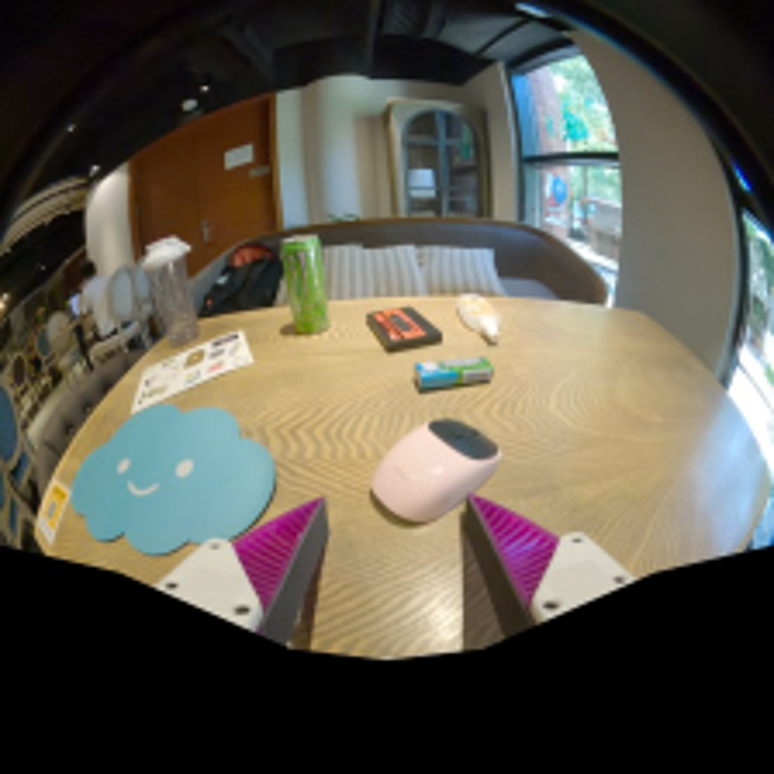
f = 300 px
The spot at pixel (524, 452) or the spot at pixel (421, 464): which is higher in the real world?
The spot at pixel (421, 464)
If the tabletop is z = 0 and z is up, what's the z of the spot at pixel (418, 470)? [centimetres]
3.0 cm
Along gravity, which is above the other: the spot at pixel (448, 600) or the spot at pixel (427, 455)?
The spot at pixel (427, 455)
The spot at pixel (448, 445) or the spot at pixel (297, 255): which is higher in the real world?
The spot at pixel (297, 255)
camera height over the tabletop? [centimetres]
19.0 cm
